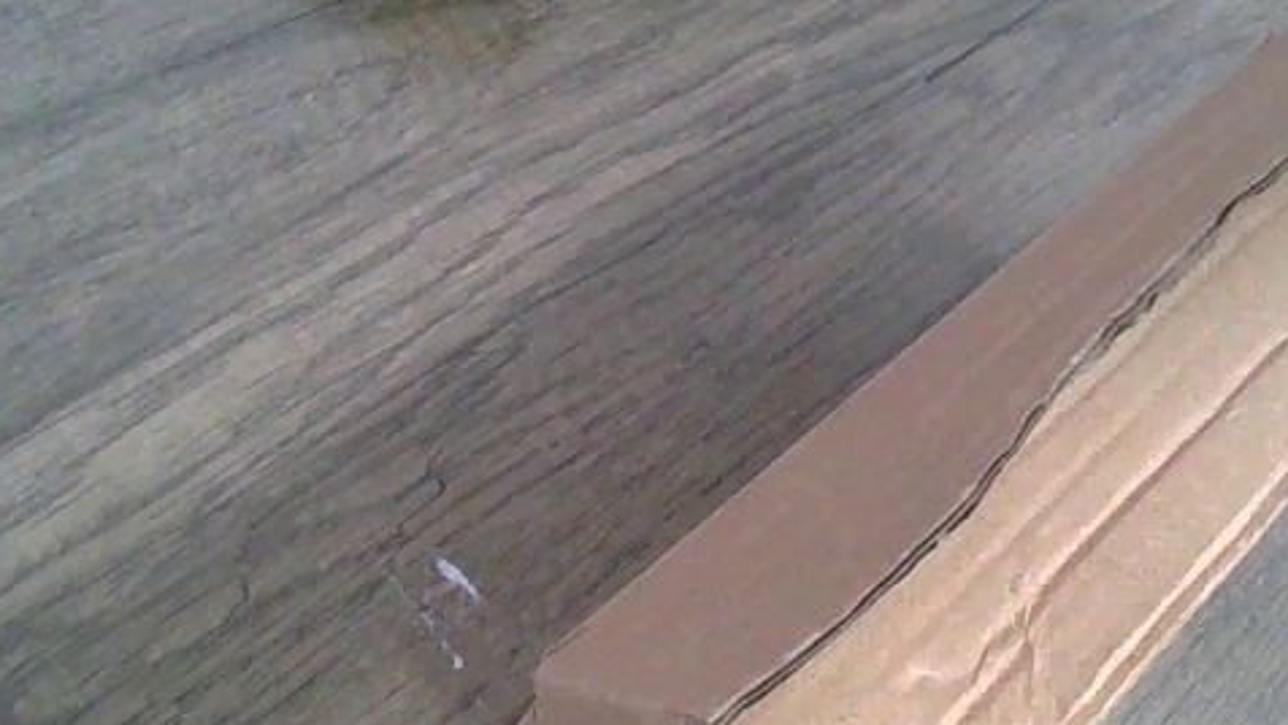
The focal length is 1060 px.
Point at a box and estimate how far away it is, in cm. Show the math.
Position in the image: (878, 647)
Endpoints: (956, 308), (1222, 574)
Size in the image = sqrt((1222 - 956)^2 + (574 - 308)^2) = 376 px
Actual size ≈ 5.2 cm
Distance = focal length * actual size / size in the image = 1060 * 5.2 / 376 = 14.7 cm
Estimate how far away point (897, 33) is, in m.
0.29
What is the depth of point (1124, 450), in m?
0.15
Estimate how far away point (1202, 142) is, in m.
0.16
